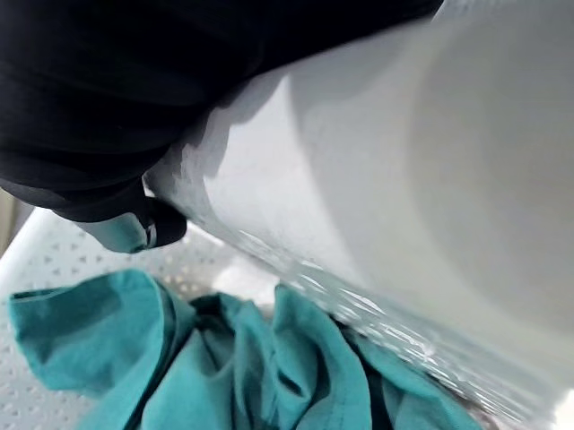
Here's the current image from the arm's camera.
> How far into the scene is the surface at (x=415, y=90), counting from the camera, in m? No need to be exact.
It's 0.04m away.
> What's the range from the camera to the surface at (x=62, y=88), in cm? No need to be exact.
I'd estimate 5cm.
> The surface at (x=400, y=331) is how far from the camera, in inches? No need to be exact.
Close to 3in.
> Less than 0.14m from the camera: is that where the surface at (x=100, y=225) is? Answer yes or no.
yes
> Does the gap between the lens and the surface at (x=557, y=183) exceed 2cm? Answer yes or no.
yes
